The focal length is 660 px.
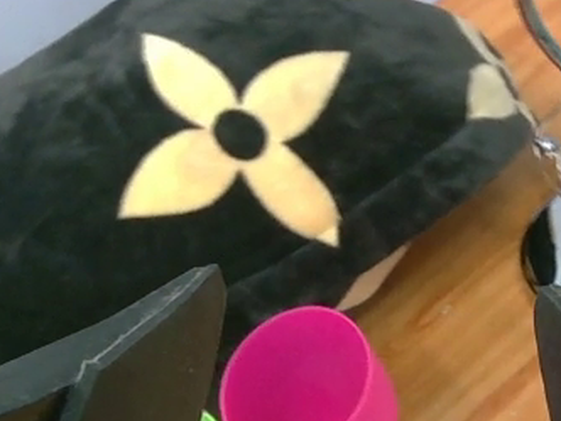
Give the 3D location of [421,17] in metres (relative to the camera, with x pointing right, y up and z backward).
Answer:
(0.099, 0.135, -0.452)

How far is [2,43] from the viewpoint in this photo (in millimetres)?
633

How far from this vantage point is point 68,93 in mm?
452

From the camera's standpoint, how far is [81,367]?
9.3 cm

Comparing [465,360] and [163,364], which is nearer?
[163,364]

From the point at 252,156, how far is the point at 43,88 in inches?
6.05

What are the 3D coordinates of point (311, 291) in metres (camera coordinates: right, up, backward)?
(0.021, -0.053, -0.435)

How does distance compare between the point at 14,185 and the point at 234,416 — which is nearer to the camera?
the point at 234,416

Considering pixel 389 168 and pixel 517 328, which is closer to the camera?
pixel 389 168

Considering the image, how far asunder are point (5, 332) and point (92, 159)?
113 millimetres

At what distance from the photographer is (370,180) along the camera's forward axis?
0.43 metres

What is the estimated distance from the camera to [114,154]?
424 millimetres

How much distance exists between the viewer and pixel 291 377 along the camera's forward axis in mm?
377

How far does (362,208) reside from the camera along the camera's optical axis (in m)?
0.43

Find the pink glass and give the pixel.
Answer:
(313, 398)

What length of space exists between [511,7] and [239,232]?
48.9 centimetres

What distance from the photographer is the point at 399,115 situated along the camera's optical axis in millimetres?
426

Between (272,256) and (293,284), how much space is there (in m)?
0.02
